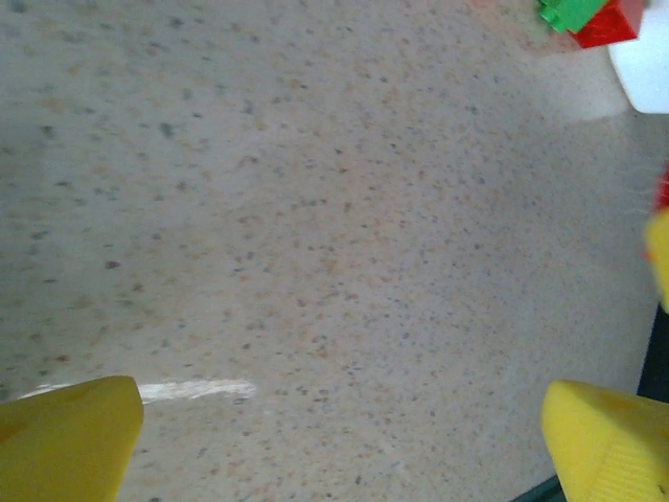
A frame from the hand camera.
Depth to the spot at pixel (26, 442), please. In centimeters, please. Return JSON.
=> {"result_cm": 6.3}
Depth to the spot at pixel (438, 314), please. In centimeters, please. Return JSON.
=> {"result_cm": 21.7}
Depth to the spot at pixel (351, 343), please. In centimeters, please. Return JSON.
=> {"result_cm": 17.6}
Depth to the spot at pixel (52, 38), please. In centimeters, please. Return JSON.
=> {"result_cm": 9.3}
